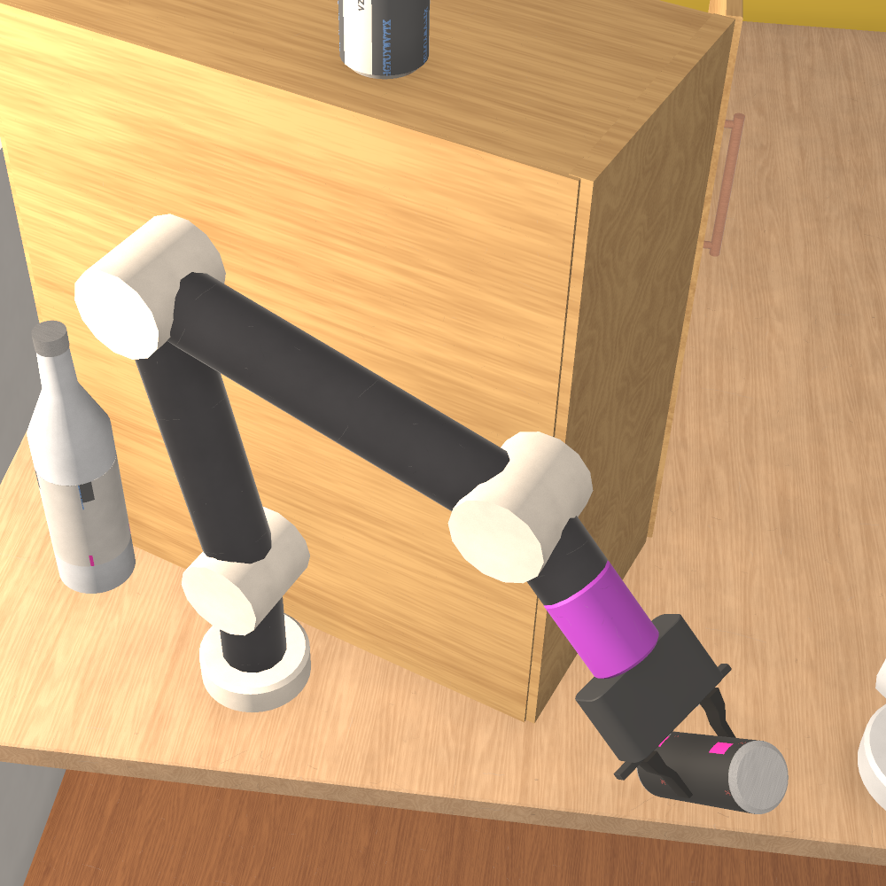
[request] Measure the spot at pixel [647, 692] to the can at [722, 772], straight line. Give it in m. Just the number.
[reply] 0.079
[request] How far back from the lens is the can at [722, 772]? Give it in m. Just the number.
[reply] 1.061
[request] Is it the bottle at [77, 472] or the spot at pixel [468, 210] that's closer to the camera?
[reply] spot at pixel [468, 210]
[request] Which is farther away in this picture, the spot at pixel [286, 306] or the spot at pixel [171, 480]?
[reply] spot at pixel [171, 480]
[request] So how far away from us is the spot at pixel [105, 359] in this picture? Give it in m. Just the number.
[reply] 1.313
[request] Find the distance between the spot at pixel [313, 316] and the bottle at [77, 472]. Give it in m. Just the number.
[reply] 0.322
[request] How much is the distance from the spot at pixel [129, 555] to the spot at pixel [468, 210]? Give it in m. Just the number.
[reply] 0.615
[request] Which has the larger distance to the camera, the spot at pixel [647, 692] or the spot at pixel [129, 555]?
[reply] spot at pixel [129, 555]
